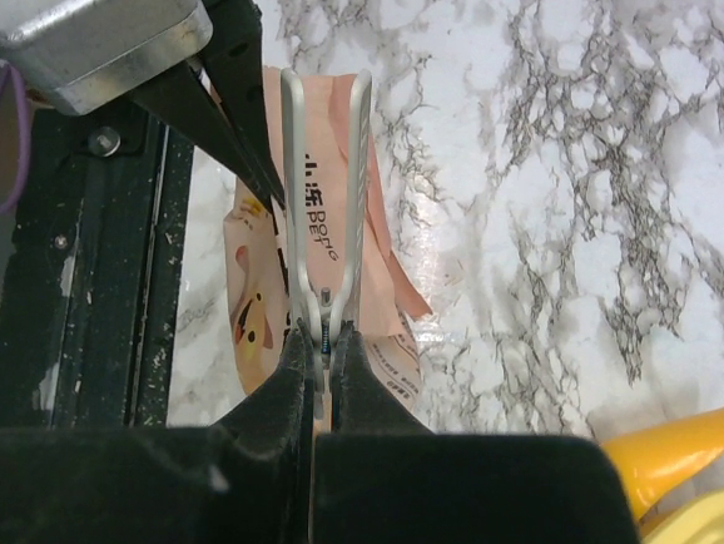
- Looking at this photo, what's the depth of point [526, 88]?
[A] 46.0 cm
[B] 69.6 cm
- A
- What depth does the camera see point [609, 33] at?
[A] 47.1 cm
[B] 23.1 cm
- A
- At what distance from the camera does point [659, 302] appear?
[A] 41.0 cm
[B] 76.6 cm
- A
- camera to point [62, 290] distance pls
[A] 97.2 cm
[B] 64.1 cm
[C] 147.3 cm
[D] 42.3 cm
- D
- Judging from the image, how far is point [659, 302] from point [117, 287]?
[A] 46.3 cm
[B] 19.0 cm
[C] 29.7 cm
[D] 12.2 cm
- A
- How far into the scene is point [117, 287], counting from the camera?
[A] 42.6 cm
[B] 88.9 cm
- A
